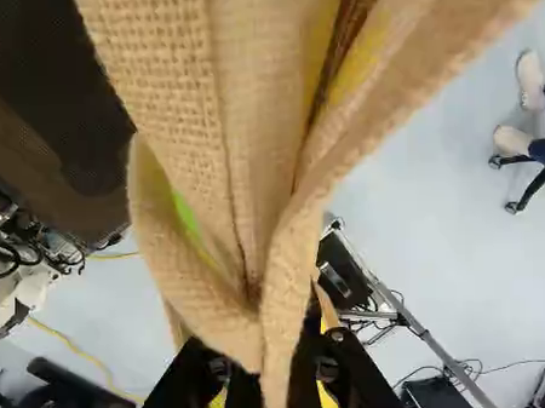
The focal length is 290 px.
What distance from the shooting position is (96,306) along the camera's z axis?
1261 mm

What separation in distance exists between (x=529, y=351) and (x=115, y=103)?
3339 millimetres

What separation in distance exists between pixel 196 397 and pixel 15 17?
1.791ft

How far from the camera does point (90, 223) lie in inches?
20.08

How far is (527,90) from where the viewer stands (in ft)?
4.466

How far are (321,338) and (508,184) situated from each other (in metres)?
1.962

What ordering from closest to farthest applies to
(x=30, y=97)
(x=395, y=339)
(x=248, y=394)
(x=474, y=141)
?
(x=248, y=394)
(x=30, y=97)
(x=474, y=141)
(x=395, y=339)

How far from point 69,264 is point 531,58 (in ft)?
6.549

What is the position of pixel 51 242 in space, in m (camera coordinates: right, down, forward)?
(-0.599, 0.106, 0.767)

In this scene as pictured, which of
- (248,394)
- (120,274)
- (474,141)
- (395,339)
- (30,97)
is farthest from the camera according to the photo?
(395,339)

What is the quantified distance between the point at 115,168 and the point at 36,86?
15.7 centimetres

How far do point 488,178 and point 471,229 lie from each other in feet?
0.989

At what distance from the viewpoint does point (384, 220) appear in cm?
147.3

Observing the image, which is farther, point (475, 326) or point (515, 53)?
point (475, 326)

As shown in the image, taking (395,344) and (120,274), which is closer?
(120,274)

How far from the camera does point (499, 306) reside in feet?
6.509

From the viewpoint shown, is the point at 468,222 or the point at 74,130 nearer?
the point at 74,130

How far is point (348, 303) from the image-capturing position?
2.950 feet

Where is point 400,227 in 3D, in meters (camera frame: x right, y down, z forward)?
(0.670, 0.124, 1.512)

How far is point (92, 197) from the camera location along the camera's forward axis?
49.9 cm

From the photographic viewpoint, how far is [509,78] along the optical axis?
136.3 cm

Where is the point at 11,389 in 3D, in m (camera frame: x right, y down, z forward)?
(-1.218, 0.865, 1.268)

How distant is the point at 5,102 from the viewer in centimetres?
42.0
